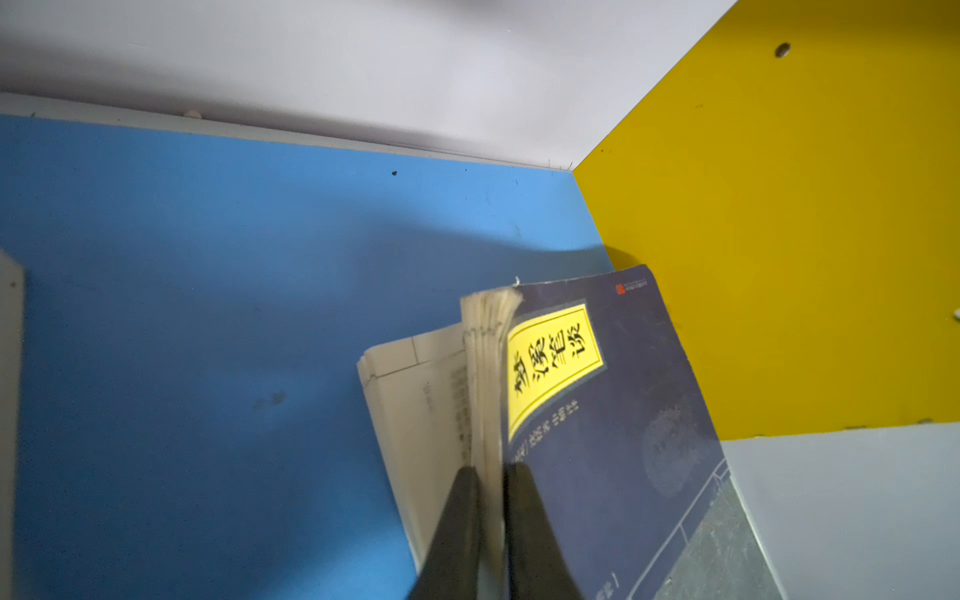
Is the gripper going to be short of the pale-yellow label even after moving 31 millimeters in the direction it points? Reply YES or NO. YES
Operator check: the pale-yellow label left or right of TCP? right
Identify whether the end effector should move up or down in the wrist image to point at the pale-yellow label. up
